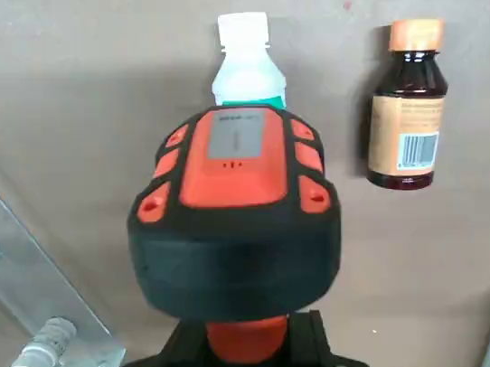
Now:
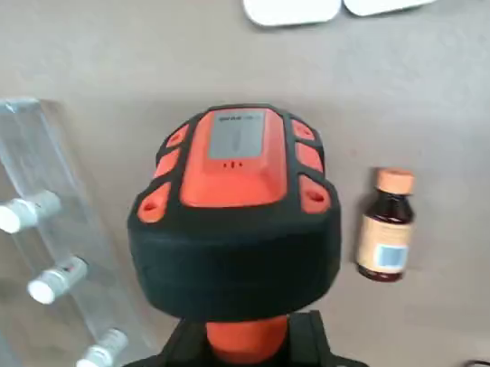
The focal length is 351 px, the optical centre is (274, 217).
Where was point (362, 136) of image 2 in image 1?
out of view
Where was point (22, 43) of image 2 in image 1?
out of view
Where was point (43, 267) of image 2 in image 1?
out of view
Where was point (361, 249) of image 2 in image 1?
[373, 148]
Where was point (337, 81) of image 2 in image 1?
out of view
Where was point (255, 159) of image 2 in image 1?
moved
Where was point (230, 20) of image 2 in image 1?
out of view
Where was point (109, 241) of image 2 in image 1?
[16, 202]
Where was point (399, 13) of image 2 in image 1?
out of view
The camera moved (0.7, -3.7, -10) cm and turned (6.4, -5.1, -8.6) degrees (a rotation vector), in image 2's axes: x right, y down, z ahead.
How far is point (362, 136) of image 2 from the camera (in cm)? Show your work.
Match in image 1: out of view, so can't triangulate
Depth by eye ≈ 31.4 cm
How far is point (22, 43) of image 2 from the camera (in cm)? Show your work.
Match in image 1: out of view, so can't triangulate
Depth by eye ≈ 33.6 cm
